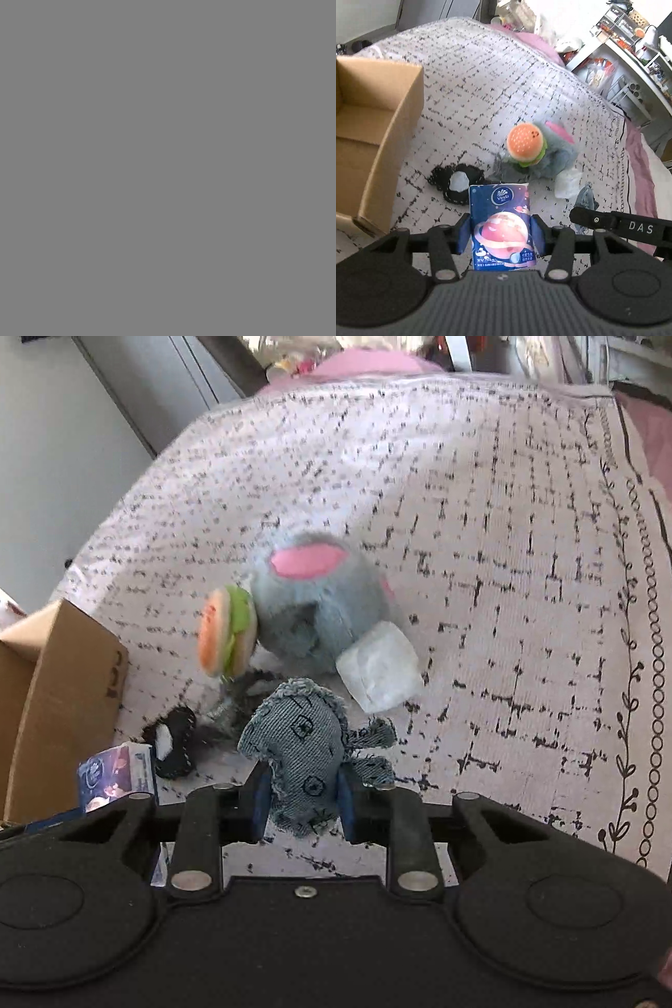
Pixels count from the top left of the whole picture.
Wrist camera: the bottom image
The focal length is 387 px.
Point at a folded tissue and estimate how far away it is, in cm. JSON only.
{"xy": [379, 665], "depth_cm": 20.8}
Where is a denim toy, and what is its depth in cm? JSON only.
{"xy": [305, 754], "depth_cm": 13.0}
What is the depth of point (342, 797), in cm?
11.3
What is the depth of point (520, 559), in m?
0.25
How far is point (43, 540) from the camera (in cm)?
116.2
